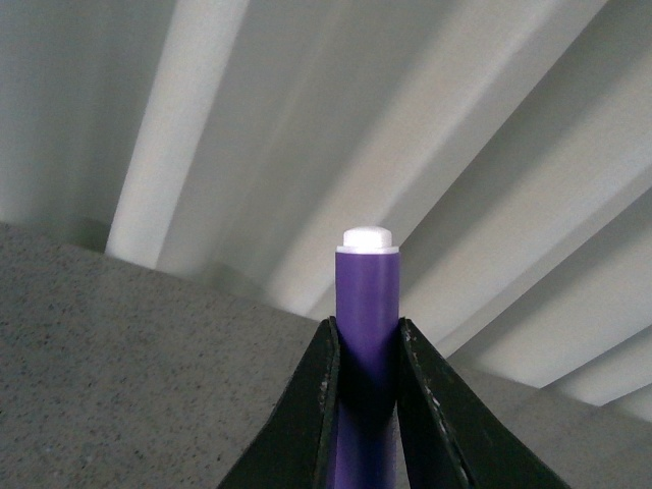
Prompt: Estimate how far from the lens the spot at pixel (334, 376) is.
(A) 228 millimeters (B) 76 millimeters (C) 110 millimeters (D) 158 millimeters
Response: B

Prompt: Can you tell if the spot at pixel (201, 254) is more than 800 millimeters away from the camera?
(A) No (B) Yes
Response: A

Prompt: depth of the spot at pixel (483, 416)
(A) 297 millimeters (B) 32 millimeters (C) 68 millimeters (D) 142 millimeters
Response: C

